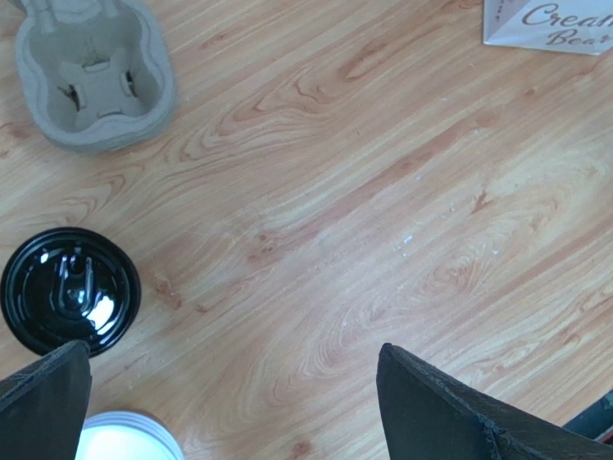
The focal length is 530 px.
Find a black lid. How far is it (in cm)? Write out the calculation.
Pixel: (69, 293)
Opposite edges: (1, 288), (139, 294)
Span in pixels = sqrt((139 - 1)^2 + (294 - 288)^2) = 138 px
Actual span: about 9.0 cm
Distance from the camera = focal length * actual span / span in pixels = 530 * 9.0 / 138 = 34.6 cm
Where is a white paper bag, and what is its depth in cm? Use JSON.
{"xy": [565, 22], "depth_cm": 43.8}
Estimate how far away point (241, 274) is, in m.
0.443
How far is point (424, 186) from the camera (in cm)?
46.0
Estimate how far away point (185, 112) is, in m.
0.445
